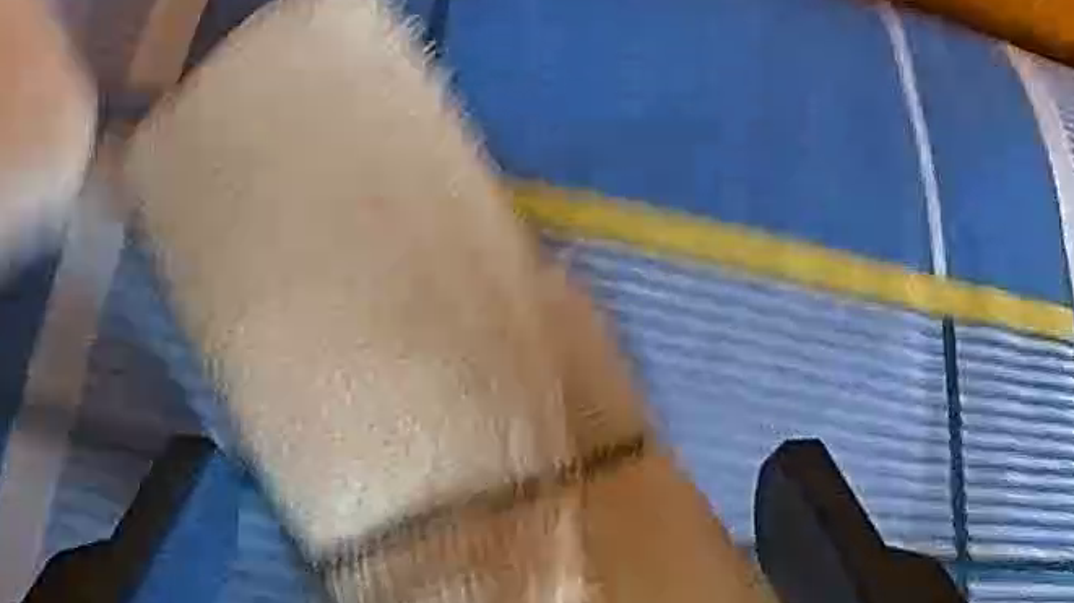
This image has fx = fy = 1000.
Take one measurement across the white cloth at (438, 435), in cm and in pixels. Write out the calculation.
Physical size ≈ 4.6 cm
Endpoints: (290, 527), (606, 332)
Apparent size = √((606 − 290)² + (527 − 332)²) = 371 px
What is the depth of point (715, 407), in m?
0.146
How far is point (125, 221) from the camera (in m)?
0.138
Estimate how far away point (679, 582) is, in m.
0.107
